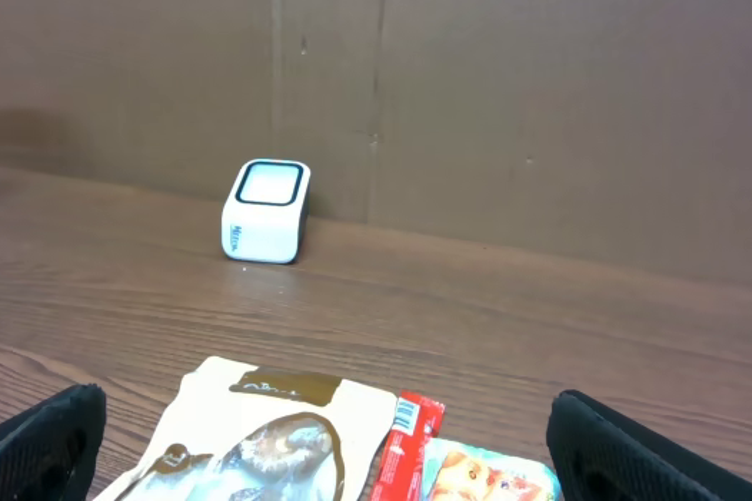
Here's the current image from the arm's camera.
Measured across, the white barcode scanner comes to 4 inches.
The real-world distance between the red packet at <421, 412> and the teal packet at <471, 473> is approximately 4 inches.
